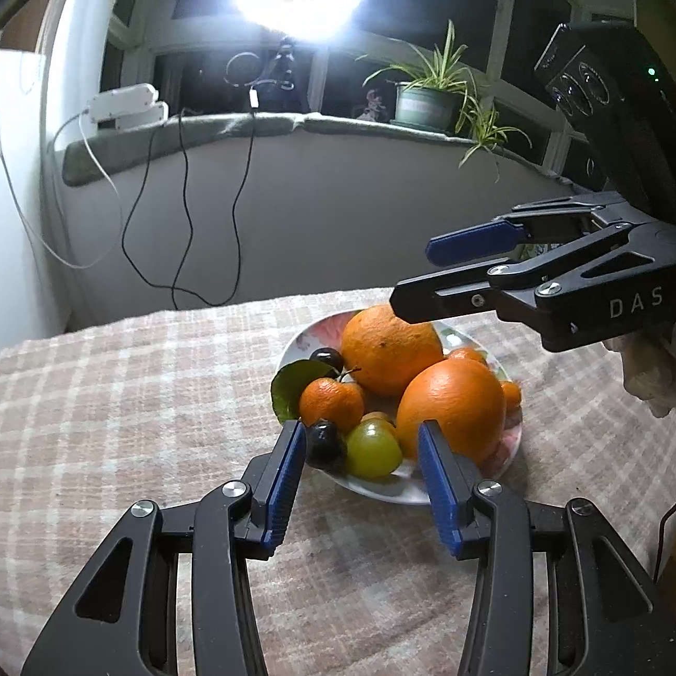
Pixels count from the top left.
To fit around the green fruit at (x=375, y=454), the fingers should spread 2.8 cm.
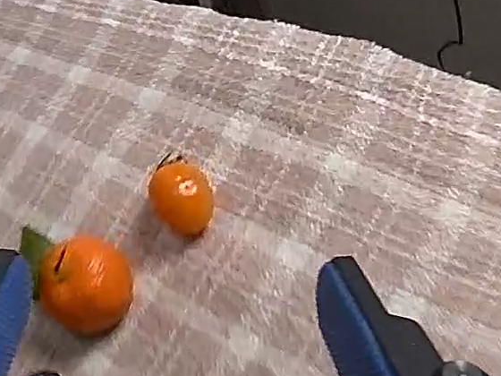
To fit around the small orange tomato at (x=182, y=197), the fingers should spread 3.0 cm.
